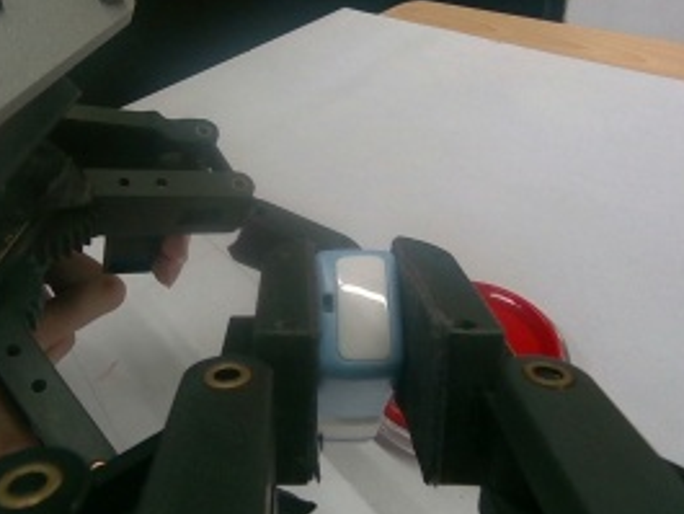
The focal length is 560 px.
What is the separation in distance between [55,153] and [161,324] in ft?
0.482

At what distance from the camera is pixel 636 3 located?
5.090ft

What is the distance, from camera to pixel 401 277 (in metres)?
0.094

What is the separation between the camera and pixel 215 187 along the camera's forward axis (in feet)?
0.518

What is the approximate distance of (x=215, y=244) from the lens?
314mm

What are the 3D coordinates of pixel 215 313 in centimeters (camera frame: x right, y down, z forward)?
(-6.2, 2.8, 27.1)

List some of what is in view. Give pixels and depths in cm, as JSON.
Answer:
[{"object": "small blue-and-white stamp", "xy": [357, 321], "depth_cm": 9.1}]

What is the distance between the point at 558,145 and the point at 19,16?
0.301 m

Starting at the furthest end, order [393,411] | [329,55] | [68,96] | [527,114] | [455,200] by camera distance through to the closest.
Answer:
[329,55], [527,114], [455,200], [393,411], [68,96]

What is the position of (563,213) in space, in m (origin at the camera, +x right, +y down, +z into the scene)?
(0.111, -0.022, 0.290)

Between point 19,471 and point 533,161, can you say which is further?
point 533,161

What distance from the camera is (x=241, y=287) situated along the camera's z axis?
11.16 inches

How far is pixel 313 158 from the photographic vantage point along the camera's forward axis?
36.6 centimetres

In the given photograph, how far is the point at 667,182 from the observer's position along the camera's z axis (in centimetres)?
29.6

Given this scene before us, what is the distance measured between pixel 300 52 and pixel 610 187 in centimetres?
30.8

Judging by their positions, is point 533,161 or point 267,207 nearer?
point 267,207

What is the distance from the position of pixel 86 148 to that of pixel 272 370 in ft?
0.360

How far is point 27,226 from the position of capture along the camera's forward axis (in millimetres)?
129
